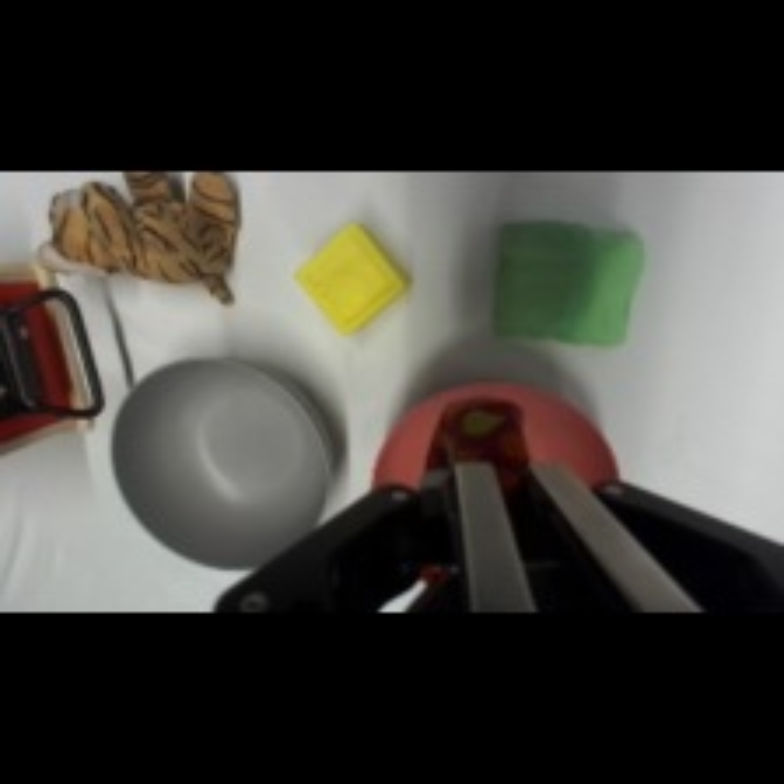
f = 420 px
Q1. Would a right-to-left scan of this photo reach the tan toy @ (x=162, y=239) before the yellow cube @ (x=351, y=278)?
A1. no

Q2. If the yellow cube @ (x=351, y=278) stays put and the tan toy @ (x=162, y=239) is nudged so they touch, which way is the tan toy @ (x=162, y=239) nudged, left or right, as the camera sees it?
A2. right

